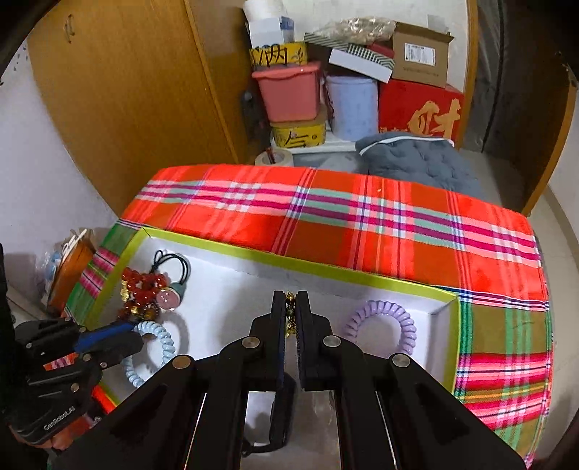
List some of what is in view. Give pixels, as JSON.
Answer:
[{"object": "gold chain", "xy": [290, 315]}]

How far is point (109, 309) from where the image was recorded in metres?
0.159

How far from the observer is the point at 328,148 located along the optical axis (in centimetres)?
75.8

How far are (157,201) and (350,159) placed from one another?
702mm

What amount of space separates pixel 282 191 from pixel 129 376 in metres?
0.232

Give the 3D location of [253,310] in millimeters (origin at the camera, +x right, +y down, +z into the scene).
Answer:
(-25, 50, 160)

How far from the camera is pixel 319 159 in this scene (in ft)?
2.588

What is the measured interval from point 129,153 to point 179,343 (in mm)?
749

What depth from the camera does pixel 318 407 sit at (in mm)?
112

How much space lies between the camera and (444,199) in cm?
19.5

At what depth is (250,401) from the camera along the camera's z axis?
0.120m

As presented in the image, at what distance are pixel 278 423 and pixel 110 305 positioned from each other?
0.611 feet

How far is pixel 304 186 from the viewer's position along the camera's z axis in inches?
9.17

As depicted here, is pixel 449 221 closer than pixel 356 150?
Yes

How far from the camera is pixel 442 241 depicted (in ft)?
0.554

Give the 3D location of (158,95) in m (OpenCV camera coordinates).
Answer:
(-0.345, -0.394, 0.423)

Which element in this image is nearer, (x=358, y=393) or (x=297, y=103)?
(x=358, y=393)

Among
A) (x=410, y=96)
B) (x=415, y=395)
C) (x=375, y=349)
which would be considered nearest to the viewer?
(x=415, y=395)
